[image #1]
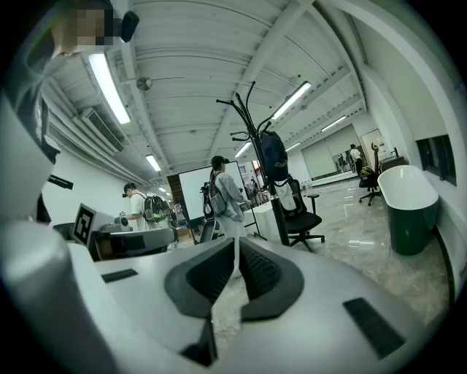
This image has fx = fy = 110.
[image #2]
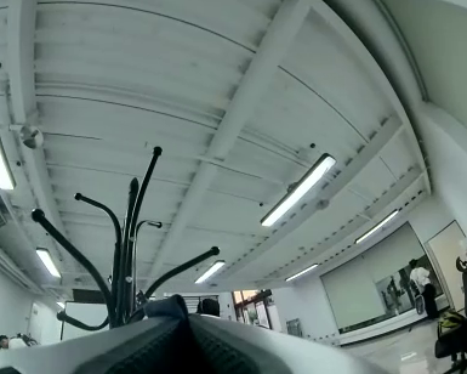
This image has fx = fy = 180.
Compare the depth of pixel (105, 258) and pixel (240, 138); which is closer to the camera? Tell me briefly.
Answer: That would be pixel (240, 138).
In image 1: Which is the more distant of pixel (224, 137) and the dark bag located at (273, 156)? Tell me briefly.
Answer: Pixel (224, 137), by depth.
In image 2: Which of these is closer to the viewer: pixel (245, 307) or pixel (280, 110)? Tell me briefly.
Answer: Should be pixel (280, 110).
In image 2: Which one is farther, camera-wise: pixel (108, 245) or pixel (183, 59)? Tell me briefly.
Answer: Looks like pixel (108, 245).
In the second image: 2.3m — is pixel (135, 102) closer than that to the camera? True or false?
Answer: true
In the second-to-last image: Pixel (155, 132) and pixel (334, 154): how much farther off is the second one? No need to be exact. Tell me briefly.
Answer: I'd say 1.9m.
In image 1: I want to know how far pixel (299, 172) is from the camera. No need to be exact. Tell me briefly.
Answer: Roughly 5.3m from the viewpoint.
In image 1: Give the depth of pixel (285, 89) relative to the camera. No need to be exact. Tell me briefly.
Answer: Depth: 2.0m.
